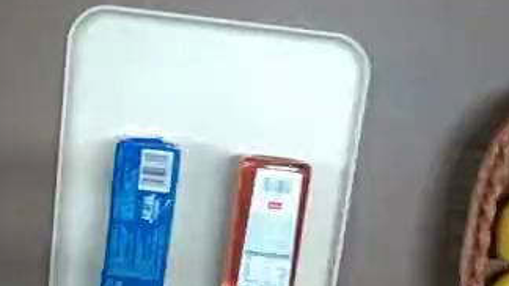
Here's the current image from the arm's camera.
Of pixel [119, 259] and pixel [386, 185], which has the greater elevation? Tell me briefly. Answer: Of pixel [119, 259] and pixel [386, 185], pixel [119, 259] is higher.
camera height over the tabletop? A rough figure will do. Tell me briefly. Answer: The camera is 556 millimetres above the tabletop.
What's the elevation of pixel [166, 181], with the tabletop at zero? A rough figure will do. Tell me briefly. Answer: Pixel [166, 181] is 56 millimetres above the tabletop.
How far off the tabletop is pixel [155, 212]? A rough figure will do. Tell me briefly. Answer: Relative to the tabletop, the height of pixel [155, 212] is 56 millimetres.
